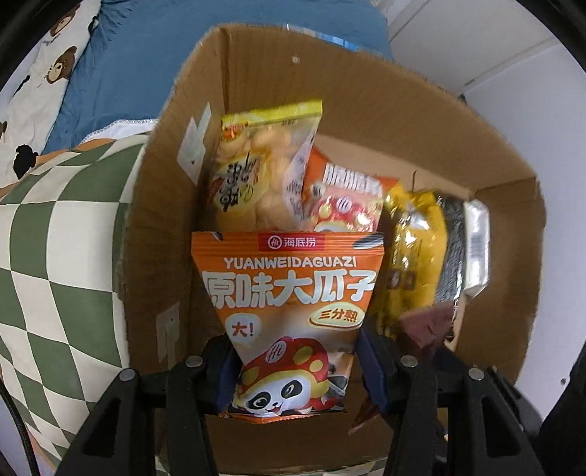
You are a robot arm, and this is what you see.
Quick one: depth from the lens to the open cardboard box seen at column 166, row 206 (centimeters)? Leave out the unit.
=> 10.6
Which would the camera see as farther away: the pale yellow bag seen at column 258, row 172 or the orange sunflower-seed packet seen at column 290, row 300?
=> pale yellow bag
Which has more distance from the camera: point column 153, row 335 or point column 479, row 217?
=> point column 479, row 217
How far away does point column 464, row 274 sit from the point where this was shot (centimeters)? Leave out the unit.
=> 17.4
